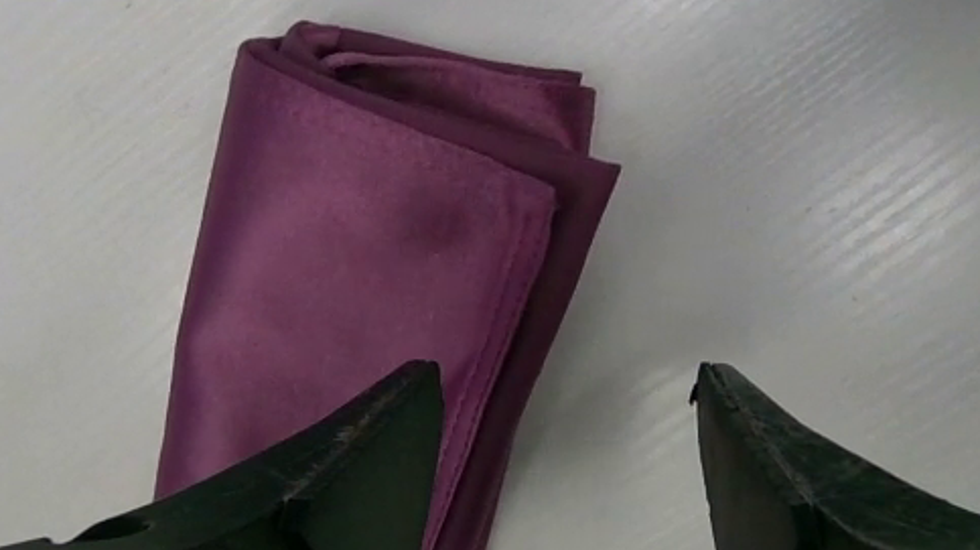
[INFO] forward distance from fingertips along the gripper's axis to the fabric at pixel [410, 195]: 4.1 cm
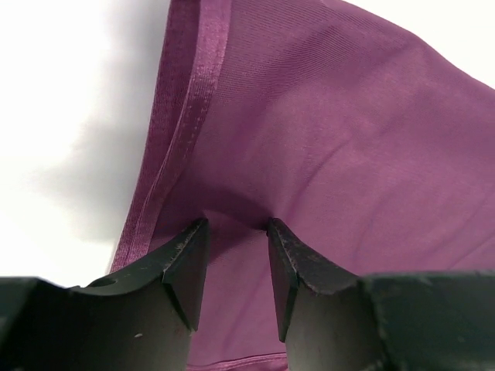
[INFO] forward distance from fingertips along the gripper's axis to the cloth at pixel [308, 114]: 2.9 cm
